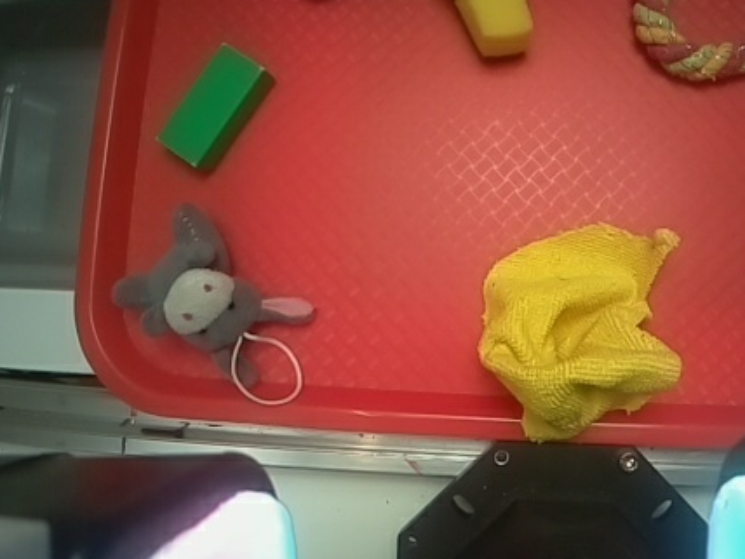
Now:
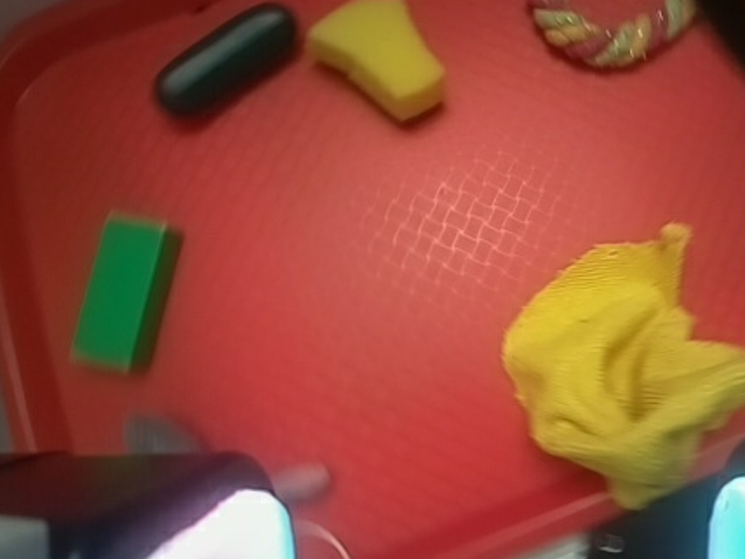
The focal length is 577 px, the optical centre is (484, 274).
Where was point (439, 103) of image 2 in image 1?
[521, 53]
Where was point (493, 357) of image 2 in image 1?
[477, 278]
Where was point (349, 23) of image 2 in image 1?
out of view
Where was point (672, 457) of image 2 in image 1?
[576, 407]
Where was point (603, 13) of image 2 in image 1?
[696, 27]
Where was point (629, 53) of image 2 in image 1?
[701, 70]
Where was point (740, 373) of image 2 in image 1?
[655, 363]
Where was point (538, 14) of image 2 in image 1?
[636, 8]
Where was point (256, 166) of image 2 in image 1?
[353, 48]
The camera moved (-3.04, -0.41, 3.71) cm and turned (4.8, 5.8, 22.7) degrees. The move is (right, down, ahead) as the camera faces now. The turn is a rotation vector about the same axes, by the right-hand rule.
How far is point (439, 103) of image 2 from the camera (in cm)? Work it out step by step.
Match in image 1: (521, 53)
Lens distortion: small
Corrected for the turn = (521, 53) rotated by (-4.8, -5.8, -22.7) degrees = (387, 119)
Shift in x = 387 - 439 = -52 px
Pixels from centre = 387 - 484 = -97 px
Depth = (focal length * move right - pixels from centre * move ahead) / shift = (577 * (-3.04) - (-97) * 3.71) / (-52) = (-1754.08 - (-359.87)) / (-52) = -1394.21 / (-52) = 26.8 cm
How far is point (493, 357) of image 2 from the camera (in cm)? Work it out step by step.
Match in image 1: (477, 278)
Lens distortion: small
Corrected for the turn = (477, 278) rotated by (-4.8, -5.8, -22.7) degrees = (431, 339)
Shift in x = 431 - 493 = -62 px
Pixels from centre = 431 - 484 = -53 px
Depth = (focal length * move right - pixels from centre * move ahead) / shift = (577 * (-3.04) - (-53) * 3.71) / (-62) = (-1754.08 - (-196.63)) / (-62) = -1557.45 / (-62) = 25.1 cm
